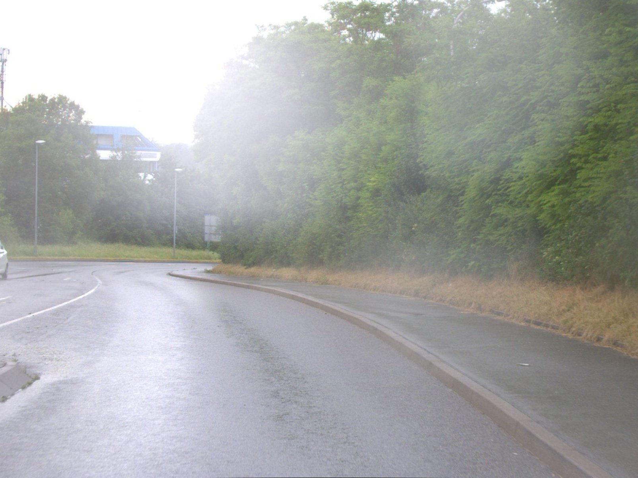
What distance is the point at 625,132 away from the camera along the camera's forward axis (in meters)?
20.2

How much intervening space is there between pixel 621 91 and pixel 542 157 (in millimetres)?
3327

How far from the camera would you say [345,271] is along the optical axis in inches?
1712

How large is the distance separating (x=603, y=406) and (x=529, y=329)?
335 inches

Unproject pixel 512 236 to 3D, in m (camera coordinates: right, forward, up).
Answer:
(3.58, 25.27, 0.05)

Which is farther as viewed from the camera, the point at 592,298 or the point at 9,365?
the point at 592,298

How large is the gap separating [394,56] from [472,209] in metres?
22.6

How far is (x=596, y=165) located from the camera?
2112 centimetres

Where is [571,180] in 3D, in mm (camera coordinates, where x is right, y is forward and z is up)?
(4056, 21933, 939)

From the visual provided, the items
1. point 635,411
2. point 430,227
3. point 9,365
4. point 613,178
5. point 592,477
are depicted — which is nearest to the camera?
point 592,477

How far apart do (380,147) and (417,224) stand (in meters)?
7.02

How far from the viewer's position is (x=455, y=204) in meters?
30.1

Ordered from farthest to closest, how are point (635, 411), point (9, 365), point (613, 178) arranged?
1. point (613, 178)
2. point (9, 365)
3. point (635, 411)

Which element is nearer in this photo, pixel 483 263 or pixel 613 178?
pixel 613 178

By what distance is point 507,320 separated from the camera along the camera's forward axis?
69.6 feet

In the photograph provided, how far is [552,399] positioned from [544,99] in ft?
47.7

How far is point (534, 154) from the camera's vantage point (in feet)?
81.4

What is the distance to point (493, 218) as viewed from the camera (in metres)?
26.7

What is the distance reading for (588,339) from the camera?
56.8ft

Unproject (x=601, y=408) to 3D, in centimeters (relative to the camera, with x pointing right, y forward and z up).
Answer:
(218, 1057, -130)

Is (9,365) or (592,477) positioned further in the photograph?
(9,365)

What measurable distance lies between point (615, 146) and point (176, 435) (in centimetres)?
1188

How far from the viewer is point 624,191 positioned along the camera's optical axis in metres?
18.3
